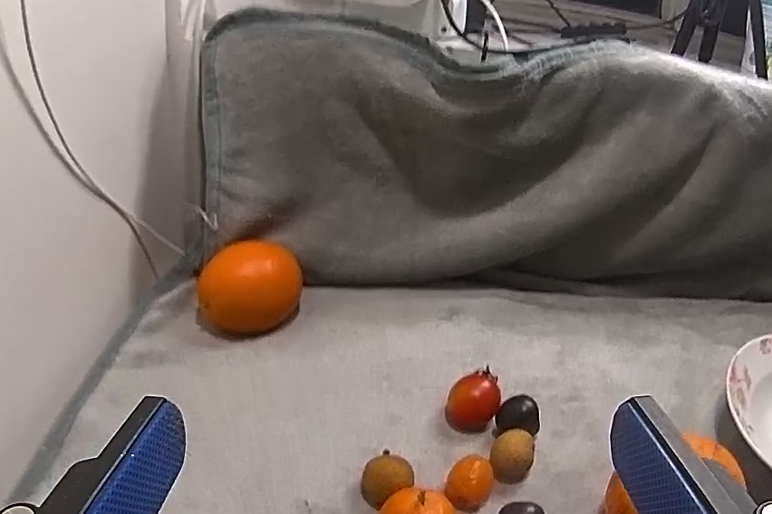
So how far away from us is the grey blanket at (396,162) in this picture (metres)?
Estimated at 0.427 metres.
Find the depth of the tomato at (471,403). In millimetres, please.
Roughly 312 millimetres.
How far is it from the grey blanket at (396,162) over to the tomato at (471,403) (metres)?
It comes to 0.199 metres.
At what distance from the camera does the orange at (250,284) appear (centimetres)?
The orange at (250,284) sits about 36.5 centimetres away.
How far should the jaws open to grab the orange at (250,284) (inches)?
2.9 inches wide.
